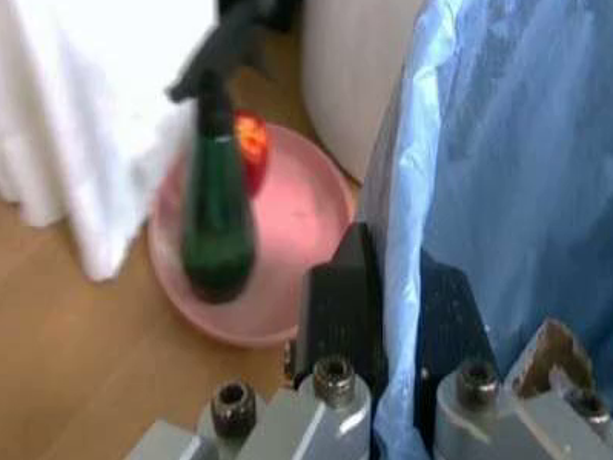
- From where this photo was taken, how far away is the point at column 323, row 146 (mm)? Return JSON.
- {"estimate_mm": 607}
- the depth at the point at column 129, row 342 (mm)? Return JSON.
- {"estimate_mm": 467}
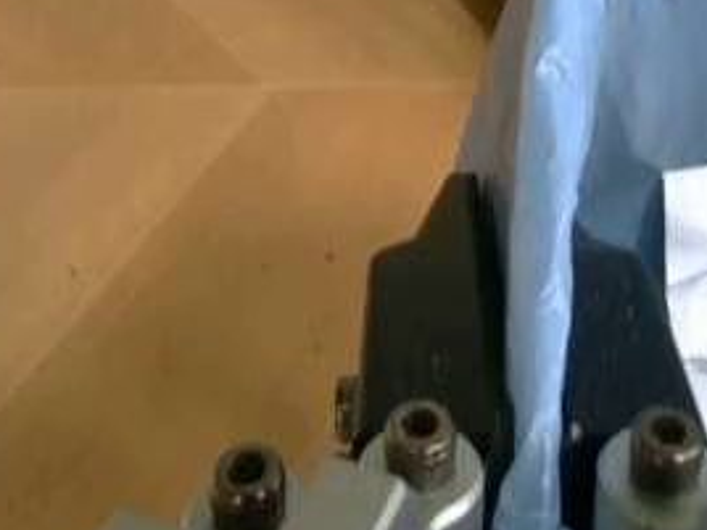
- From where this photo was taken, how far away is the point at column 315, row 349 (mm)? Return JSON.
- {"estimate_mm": 506}
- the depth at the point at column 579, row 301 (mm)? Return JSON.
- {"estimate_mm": 102}
